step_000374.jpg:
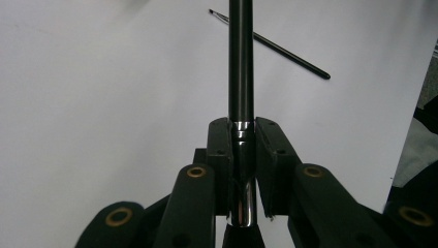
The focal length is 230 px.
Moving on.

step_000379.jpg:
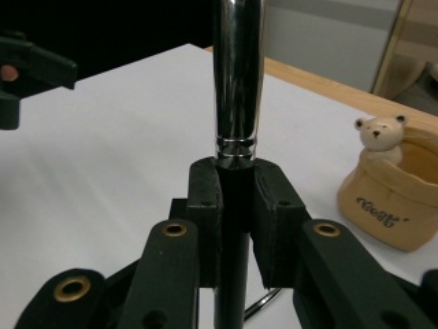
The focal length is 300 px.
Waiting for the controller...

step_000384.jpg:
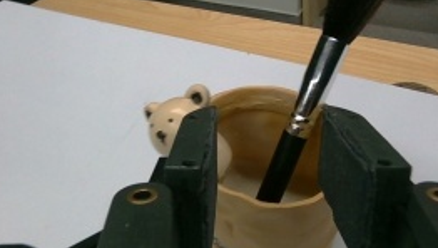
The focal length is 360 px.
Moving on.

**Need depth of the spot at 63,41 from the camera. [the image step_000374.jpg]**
about 240 millimetres

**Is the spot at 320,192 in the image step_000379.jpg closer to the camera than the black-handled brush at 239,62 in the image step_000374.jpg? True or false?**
false

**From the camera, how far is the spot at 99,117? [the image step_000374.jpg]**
about 208 millimetres

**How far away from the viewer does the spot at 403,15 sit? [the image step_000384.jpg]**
about 1465 millimetres

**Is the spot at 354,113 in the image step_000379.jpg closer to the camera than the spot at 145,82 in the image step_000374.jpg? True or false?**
false

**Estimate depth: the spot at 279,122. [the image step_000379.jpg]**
about 402 millimetres

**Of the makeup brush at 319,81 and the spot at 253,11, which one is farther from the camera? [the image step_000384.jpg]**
the spot at 253,11

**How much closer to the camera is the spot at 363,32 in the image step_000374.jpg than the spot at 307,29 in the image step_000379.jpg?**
1218 millimetres

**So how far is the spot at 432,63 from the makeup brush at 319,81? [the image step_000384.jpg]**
about 232 millimetres

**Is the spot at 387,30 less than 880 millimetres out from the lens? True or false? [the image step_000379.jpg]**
false

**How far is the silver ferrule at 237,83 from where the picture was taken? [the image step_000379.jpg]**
about 80 millimetres

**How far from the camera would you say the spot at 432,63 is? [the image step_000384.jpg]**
about 324 millimetres

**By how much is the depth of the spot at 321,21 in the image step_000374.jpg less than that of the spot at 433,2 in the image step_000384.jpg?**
1256 millimetres

